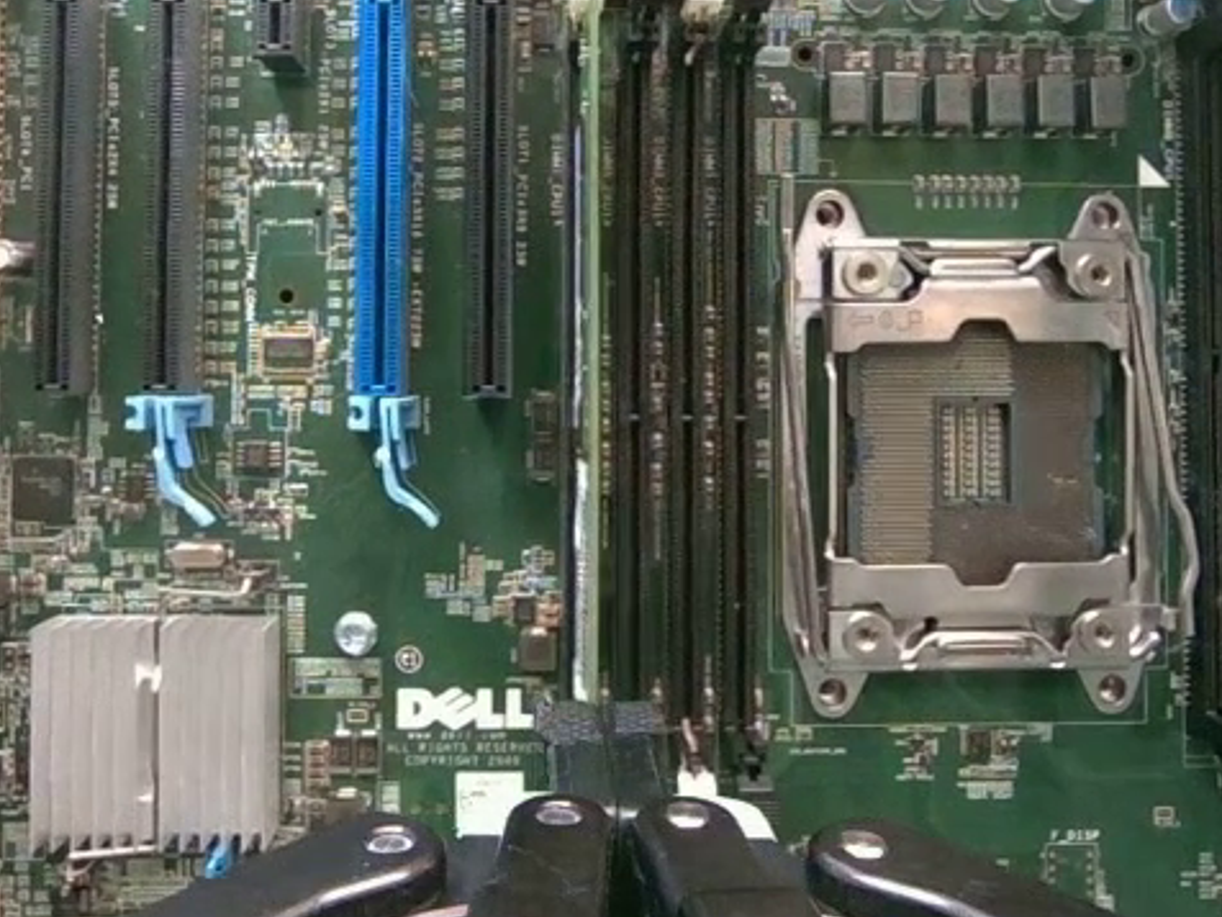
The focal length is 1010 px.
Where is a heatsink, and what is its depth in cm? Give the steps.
Position in the image: (152, 710)
Endpoints: (32, 734), (281, 734)
Span in the image = 281 - 32 = 249 px
Physical span ≈ 4.5 cm
Depth = focal length * physical span / span in the image = 1010 * 4.5 / 249 = 18.3 cm
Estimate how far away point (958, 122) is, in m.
0.20
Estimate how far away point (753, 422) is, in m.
0.20
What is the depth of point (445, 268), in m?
0.20
